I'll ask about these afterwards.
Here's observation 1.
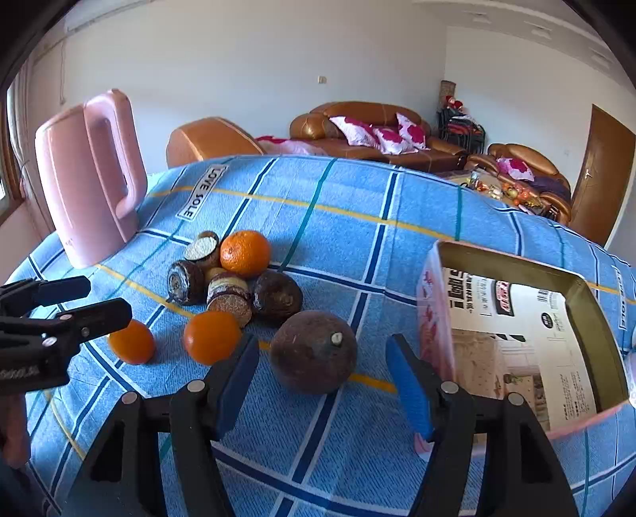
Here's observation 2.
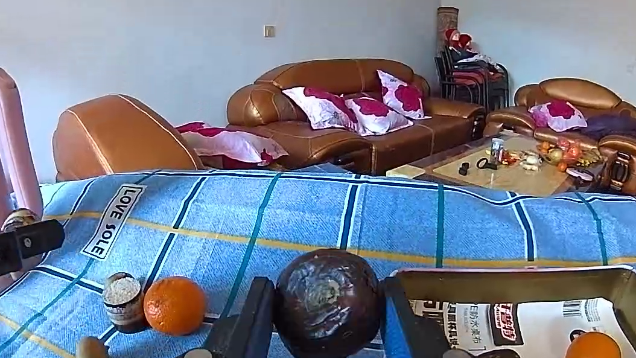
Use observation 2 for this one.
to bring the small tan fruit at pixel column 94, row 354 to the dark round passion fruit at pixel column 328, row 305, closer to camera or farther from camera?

Closer.

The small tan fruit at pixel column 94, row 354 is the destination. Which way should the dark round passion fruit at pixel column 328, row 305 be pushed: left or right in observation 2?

Left.

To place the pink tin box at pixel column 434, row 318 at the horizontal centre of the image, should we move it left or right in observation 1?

Left.

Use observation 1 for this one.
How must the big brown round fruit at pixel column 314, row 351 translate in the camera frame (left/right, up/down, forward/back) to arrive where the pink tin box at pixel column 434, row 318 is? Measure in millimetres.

Right 73 mm, up 9 mm, forward 25 mm.

